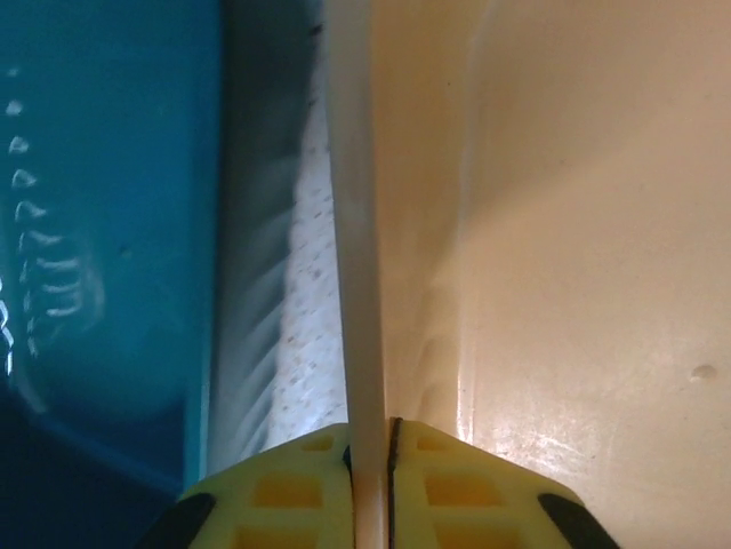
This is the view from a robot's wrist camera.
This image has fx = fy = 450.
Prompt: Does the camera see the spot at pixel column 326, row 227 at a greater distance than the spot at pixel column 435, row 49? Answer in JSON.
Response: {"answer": true}

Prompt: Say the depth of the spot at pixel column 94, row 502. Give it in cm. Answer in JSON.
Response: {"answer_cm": 19.7}

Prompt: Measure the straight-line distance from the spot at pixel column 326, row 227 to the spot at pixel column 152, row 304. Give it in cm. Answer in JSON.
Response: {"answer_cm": 8.3}

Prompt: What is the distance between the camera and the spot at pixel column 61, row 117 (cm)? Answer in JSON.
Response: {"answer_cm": 16.2}

